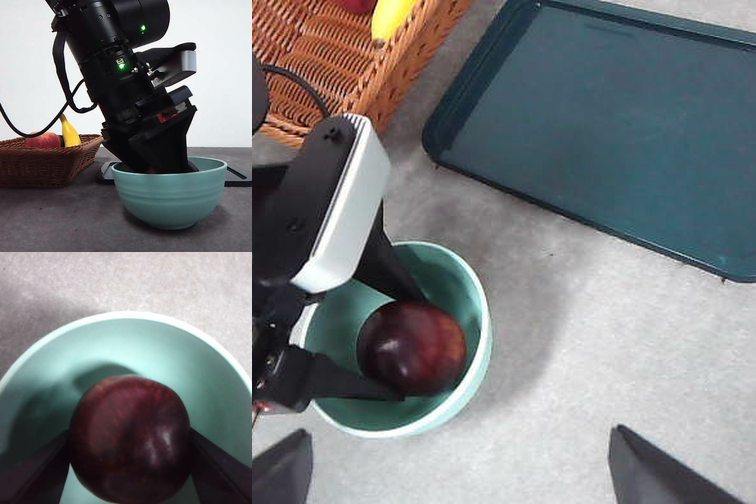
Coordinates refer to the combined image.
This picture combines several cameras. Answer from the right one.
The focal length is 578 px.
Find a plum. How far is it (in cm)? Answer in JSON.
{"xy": [413, 345], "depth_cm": 31.3}
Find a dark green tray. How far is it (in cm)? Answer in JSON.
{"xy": [656, 129], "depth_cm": 38.4}
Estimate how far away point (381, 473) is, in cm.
36.5
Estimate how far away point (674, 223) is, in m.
0.357
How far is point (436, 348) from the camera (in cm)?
31.7
